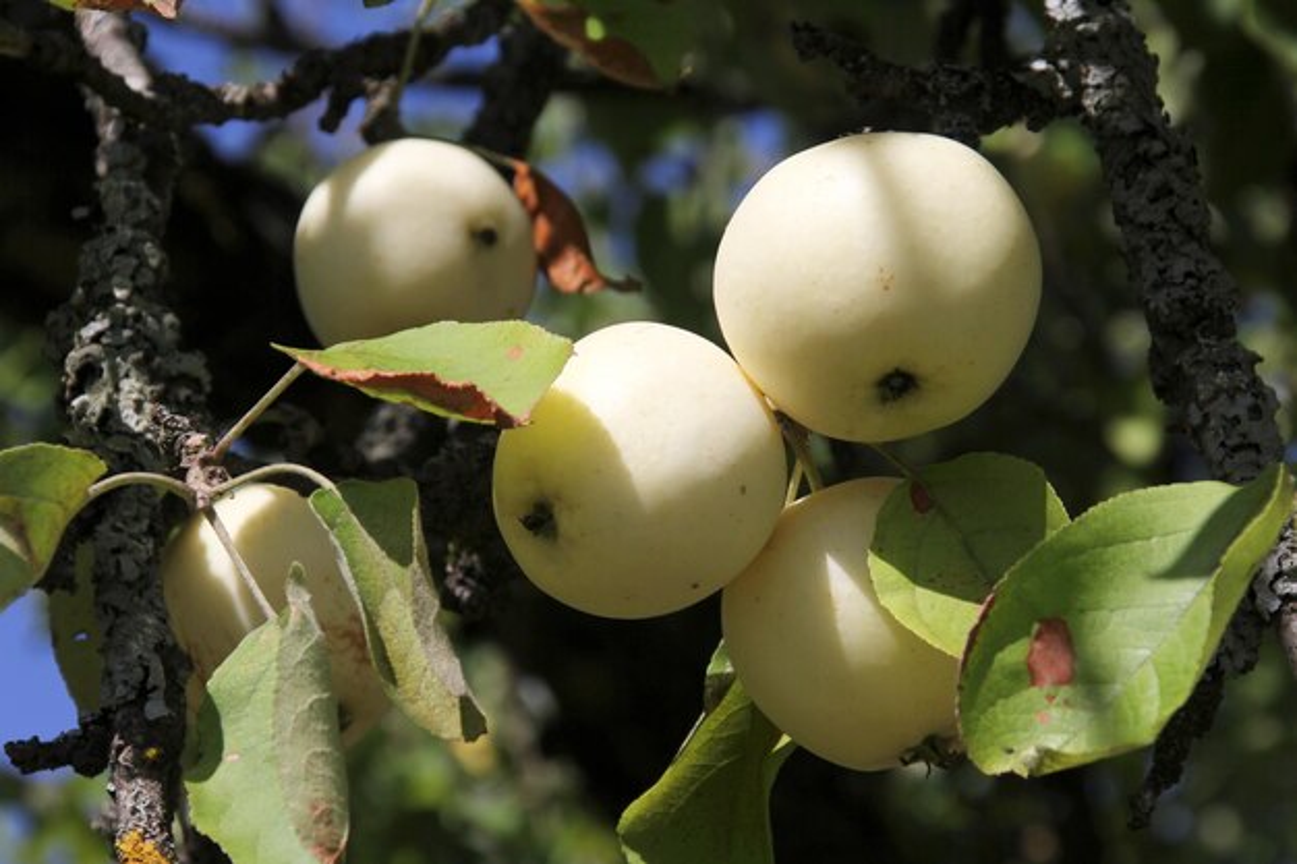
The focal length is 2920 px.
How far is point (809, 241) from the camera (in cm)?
53.5
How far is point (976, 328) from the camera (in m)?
0.536
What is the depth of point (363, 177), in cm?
65.3
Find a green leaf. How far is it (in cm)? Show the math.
Location: (1113, 624)
Endpoints: (972, 757), (1279, 467)
Span in the image = sqrt((1279 - 972)^2 + (757 - 467)^2) = 422 px
Real span: about 7.2 cm
Distance from the camera = focal length * real span / span in the image = 2920 * 7.2 / 422 = 49.8 cm
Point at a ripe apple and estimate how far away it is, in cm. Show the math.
Location: (879, 282)
Endpoints: (722, 328), (1032, 237)
Span in the image = sqrt((1032 - 722)^2 + (328 - 237)^2) = 323 px
Real span: about 6.0 cm
Distance from the camera = focal length * real span / span in the image = 2920 * 6.0 / 323 = 54.2 cm
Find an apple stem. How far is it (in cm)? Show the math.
Location: (272, 473)
Endpoints: (212, 487), (332, 481)
Span in the image = sqrt((332 - 212)^2 + (487 - 481)^2) = 120 px
Real span: about 2.3 cm
Distance from the camera = focal length * real span / span in the image = 2920 * 2.3 / 120 = 56.0 cm
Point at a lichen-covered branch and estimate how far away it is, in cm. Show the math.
Location: (933, 88)
Endpoints: (794, 46), (1055, 117)
Span in the image = sqrt((1055 - 794)^2 + (117 - 46)^2) = 270 px
Real span: about 5.5 cm
Distance from the camera = focal length * real span / span in the image = 2920 * 5.5 / 270 = 59.5 cm
